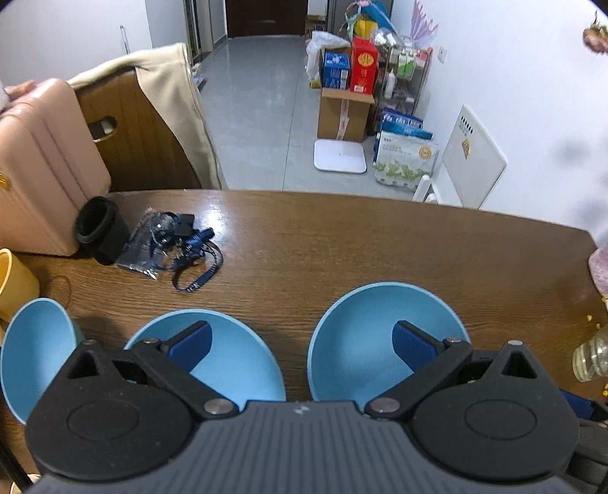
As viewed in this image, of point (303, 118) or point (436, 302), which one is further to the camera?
point (303, 118)

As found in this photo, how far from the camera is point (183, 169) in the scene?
52.7cm

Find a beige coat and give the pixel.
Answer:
(167, 99)

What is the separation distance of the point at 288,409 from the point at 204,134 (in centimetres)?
53.9

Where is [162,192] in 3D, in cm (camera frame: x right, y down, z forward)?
(-22.8, -10.2, 41.2)

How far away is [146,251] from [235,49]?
3.894 meters

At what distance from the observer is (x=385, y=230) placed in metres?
0.387

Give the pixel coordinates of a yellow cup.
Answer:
[15, 281]

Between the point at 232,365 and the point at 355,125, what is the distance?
68.05 inches

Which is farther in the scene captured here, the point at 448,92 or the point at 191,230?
the point at 448,92

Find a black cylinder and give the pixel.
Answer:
[101,228]

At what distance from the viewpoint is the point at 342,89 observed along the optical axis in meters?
1.461

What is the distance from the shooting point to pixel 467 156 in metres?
1.053

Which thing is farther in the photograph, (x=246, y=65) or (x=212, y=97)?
(x=246, y=65)

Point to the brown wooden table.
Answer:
(342, 243)

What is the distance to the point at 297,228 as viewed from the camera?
38.1 cm

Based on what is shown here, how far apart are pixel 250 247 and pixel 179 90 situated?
1.030 feet

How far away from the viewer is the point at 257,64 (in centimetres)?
260.3

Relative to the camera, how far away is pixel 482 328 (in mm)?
308

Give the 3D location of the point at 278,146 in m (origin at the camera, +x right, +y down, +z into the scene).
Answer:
(-0.159, -0.688, 1.705)

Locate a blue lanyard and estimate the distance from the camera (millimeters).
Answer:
[182,251], 330 millimeters

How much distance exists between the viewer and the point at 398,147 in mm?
1358

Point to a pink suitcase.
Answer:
(42, 167)
